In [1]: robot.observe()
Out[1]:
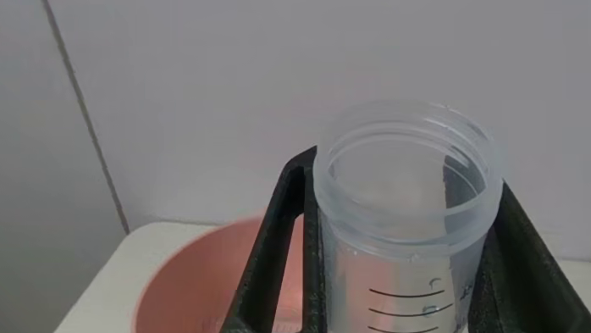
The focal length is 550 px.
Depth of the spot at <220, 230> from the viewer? 36.2cm.
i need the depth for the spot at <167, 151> 44.6cm.
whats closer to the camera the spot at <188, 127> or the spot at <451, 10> The spot at <451, 10>.
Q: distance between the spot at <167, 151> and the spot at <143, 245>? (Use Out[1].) 9.1cm.
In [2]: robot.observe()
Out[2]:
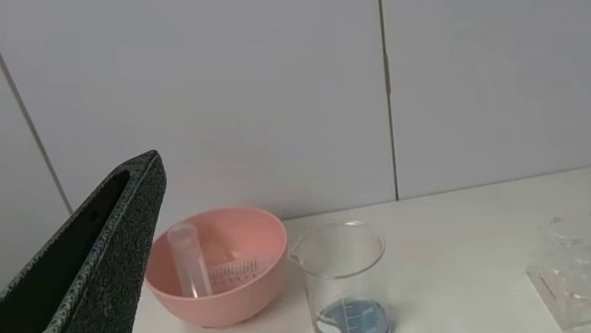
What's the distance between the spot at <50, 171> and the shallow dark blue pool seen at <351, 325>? 40.4cm.
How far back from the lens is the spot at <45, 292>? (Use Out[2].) 8.5cm.
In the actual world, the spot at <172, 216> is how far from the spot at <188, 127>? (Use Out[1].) 10.1cm.
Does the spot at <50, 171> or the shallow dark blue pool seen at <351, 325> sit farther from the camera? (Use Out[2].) The spot at <50, 171>.
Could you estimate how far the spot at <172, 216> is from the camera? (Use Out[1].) 49.1cm.
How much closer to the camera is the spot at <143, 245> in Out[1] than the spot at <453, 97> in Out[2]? 16.1cm.
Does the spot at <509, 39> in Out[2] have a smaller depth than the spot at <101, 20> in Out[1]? No.
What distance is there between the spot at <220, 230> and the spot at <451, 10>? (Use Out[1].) 20.1cm.
